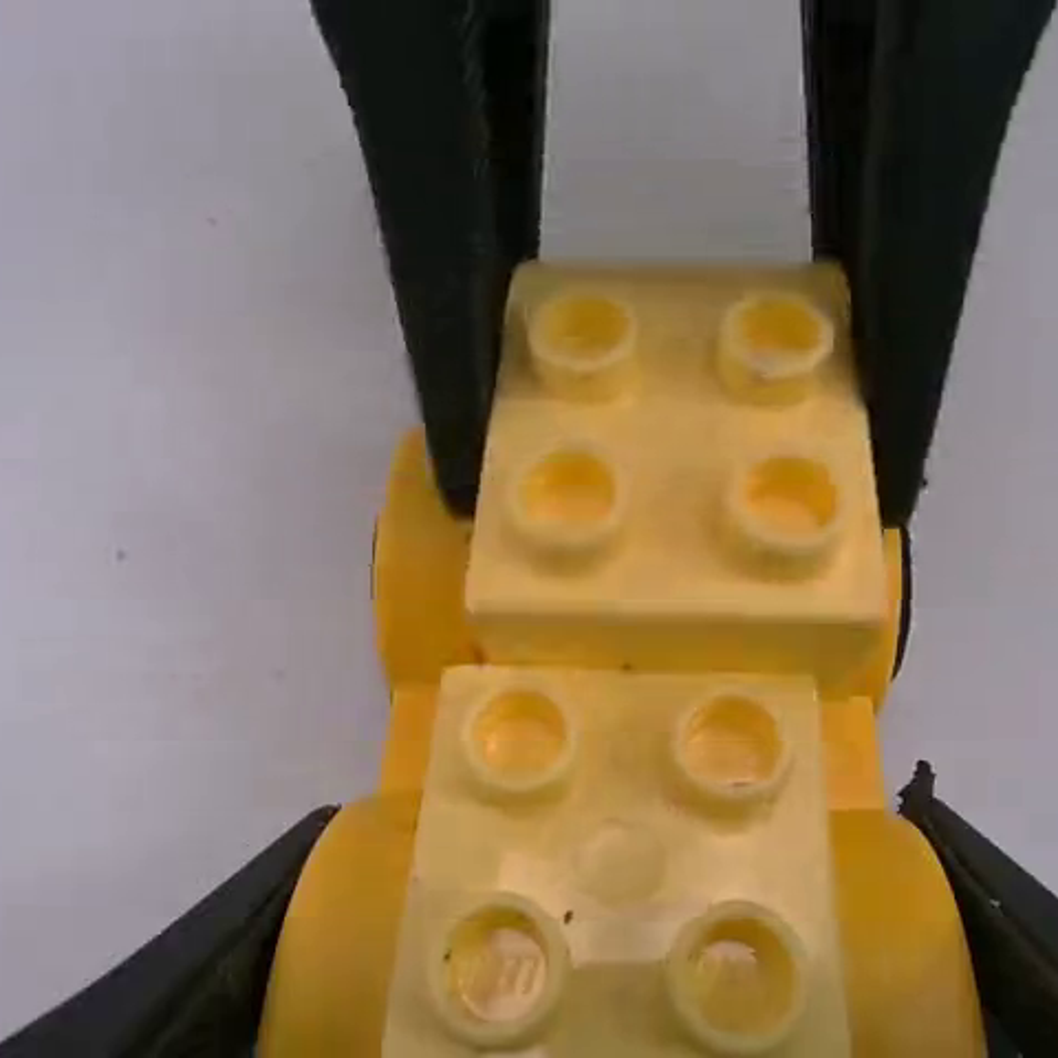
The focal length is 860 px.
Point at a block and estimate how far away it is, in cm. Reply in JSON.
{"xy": [618, 893], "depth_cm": 6.3}
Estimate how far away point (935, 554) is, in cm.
12.7
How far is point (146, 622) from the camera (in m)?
0.122
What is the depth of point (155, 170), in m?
0.180
